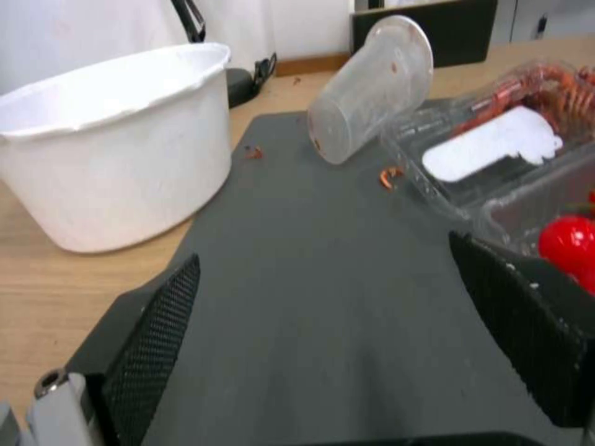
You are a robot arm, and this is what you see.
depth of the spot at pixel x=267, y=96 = 53.5 cm
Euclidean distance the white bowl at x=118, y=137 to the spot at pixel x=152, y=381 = 17.3 cm
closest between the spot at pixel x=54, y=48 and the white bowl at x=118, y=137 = the white bowl at x=118, y=137
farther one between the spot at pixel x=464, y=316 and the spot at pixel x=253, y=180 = the spot at pixel x=253, y=180
